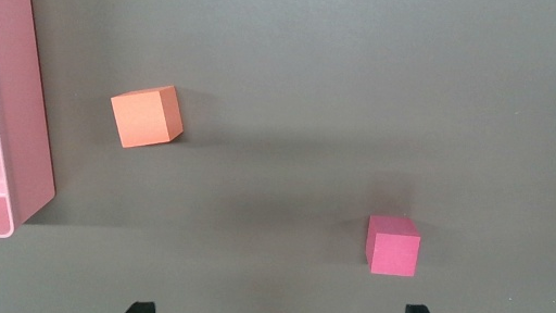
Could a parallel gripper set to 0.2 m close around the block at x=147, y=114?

Yes.

